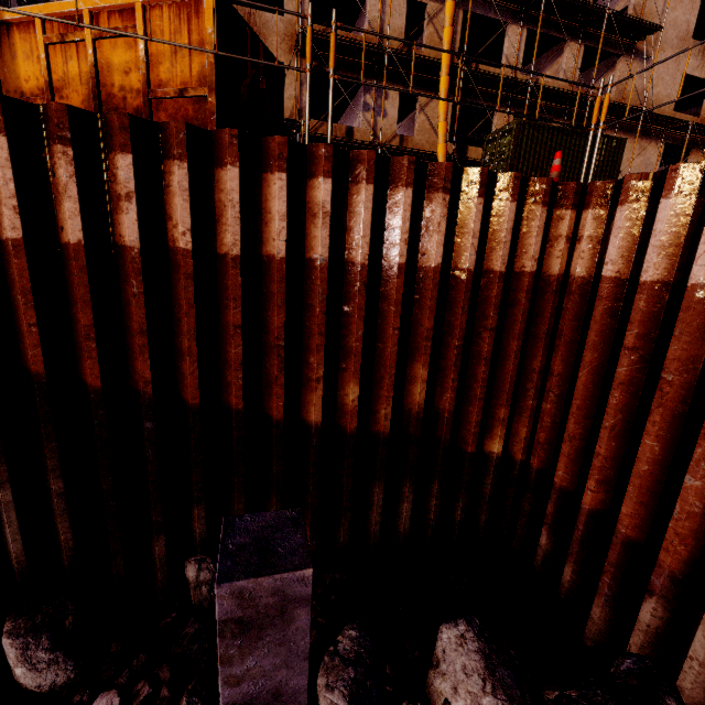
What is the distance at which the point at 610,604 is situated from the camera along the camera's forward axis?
4.62 meters

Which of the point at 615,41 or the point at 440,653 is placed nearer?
the point at 440,653

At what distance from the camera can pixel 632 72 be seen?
2169 cm

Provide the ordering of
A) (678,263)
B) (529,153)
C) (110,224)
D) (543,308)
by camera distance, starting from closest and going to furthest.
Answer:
(110,224)
(678,263)
(543,308)
(529,153)

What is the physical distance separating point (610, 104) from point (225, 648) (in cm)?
2868

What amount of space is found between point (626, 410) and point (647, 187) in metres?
2.70

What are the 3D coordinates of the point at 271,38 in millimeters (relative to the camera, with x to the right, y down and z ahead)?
(-3786, -14707, 16484)

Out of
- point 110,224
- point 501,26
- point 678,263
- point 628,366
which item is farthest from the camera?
point 501,26

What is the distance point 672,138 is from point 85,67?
109ft

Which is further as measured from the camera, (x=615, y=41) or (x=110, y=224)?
(x=615, y=41)

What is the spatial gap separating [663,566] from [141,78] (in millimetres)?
8475

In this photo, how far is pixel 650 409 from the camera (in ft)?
13.4

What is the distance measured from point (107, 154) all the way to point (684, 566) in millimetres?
7464

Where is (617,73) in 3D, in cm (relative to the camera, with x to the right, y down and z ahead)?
(1619, -1707, 2155)

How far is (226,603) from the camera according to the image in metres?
2.20

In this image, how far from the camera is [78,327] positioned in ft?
12.4

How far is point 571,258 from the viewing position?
526 cm

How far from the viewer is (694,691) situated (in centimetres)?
372

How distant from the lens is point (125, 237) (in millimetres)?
3650

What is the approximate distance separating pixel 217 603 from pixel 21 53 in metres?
7.23

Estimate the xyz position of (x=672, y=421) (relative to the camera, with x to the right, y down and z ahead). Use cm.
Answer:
(358, 77, 395)

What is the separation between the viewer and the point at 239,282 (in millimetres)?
4023

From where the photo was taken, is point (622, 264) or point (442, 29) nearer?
point (622, 264)
